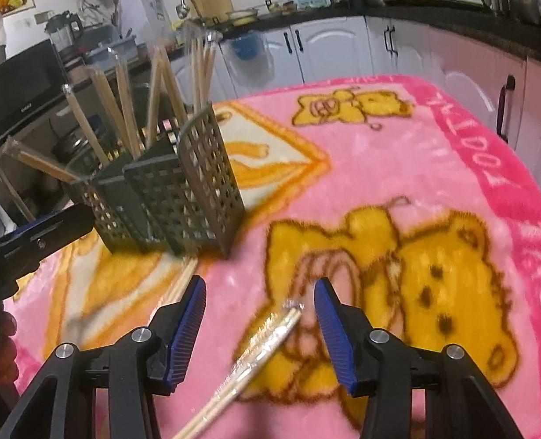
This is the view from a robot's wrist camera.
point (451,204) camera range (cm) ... 21.5
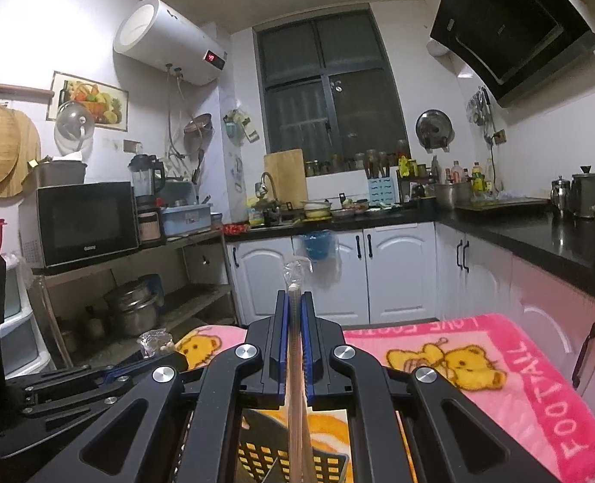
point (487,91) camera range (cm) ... 116.5
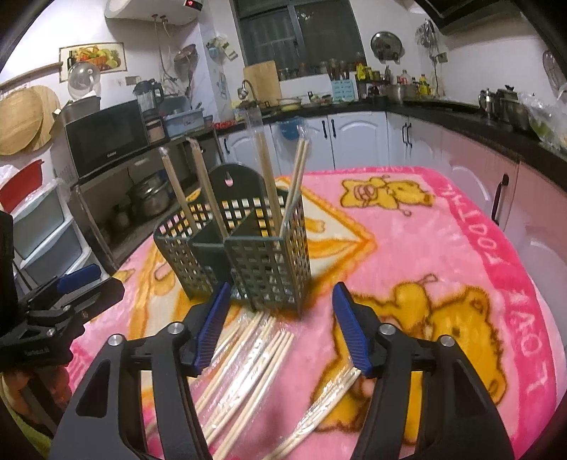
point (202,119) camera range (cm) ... 141.0
